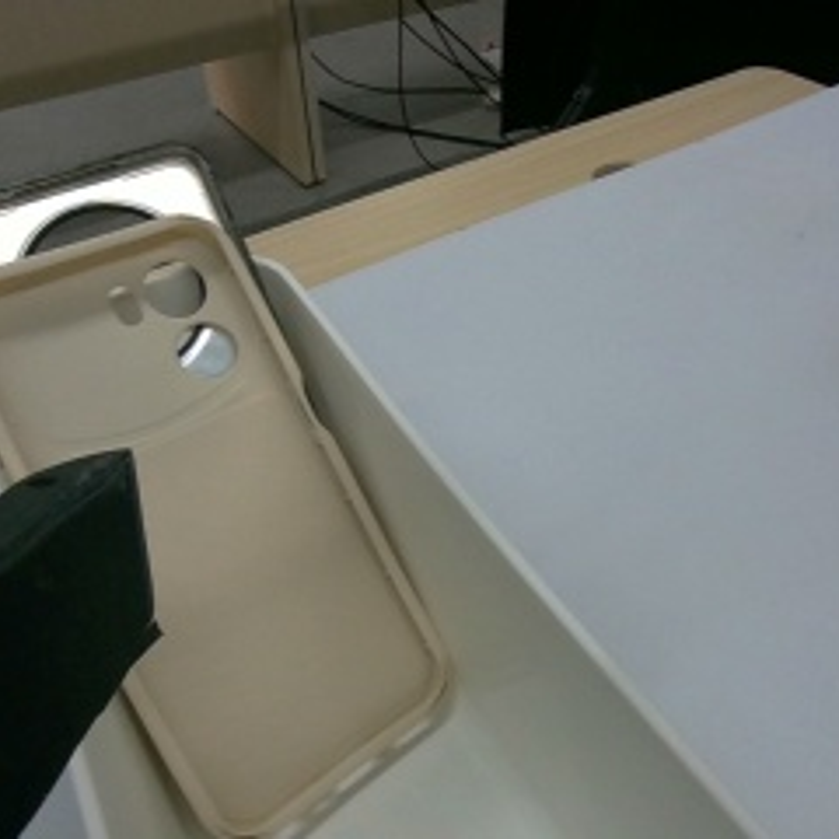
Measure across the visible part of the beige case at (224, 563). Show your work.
Physical span ≈ 17.3 cm
Edge pixels: (64, 249), (342, 794)
Span in the image = √((342 - 64)² + (794 - 249)²) = 612 px
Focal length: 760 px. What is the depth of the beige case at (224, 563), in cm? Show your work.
Distance = focal length · physical span / span in the image = 760 · 17.3 / 612 = 21.5 cm
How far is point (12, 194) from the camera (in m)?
0.22
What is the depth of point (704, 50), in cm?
132.5
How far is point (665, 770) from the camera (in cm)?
13.9
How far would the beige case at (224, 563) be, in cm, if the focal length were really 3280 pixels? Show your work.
Distance = focal length · physical span / span in the image = 3280 · 17.3 / 612 = 92.7 cm
